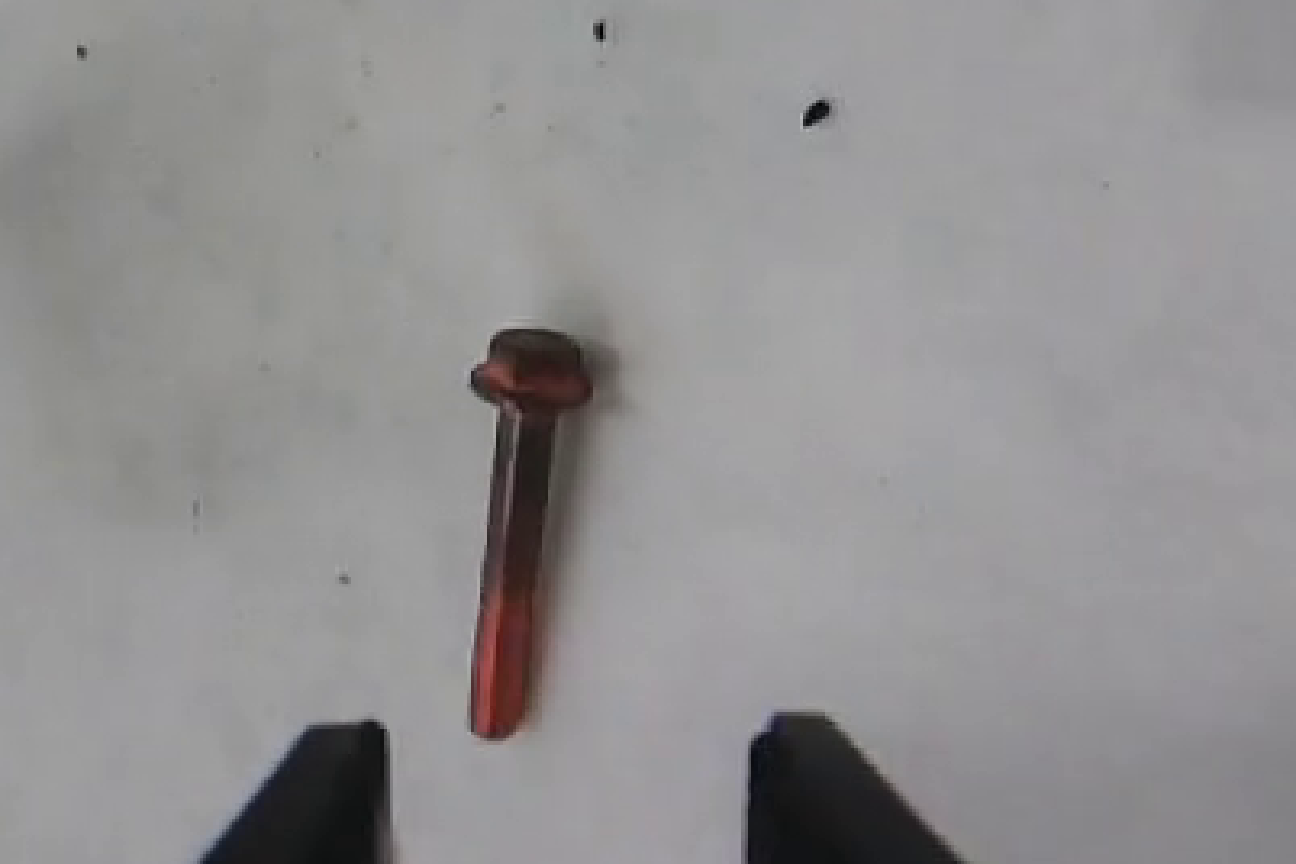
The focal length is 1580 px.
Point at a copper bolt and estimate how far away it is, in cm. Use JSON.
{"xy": [517, 540], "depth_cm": 27.7}
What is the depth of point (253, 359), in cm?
32.3
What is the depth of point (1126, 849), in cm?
22.3
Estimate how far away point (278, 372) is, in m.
0.319
